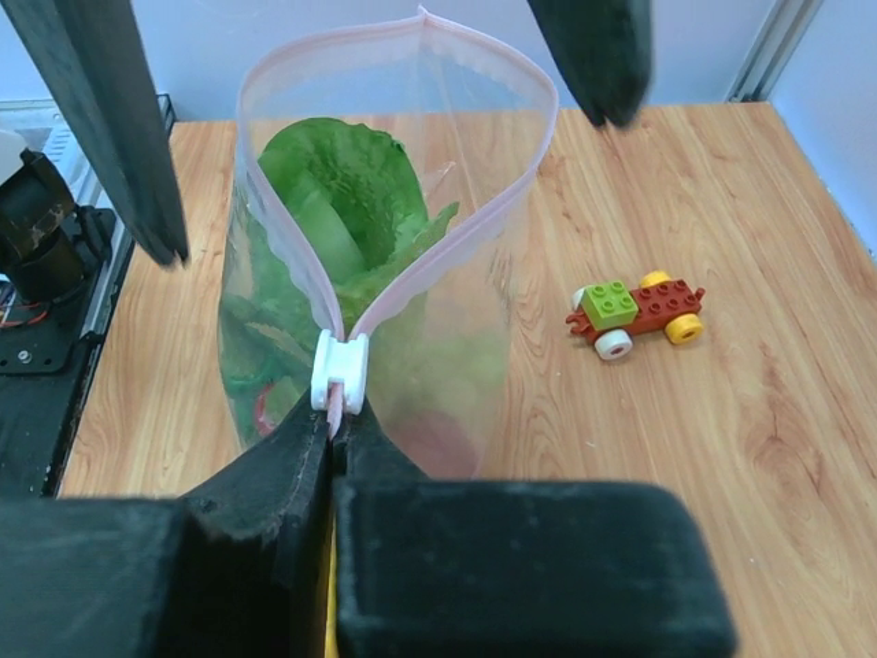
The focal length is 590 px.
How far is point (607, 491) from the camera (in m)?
0.036
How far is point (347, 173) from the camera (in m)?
0.198
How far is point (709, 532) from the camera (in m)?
0.410
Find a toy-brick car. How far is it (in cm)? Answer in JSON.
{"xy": [615, 314], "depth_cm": 46.5}
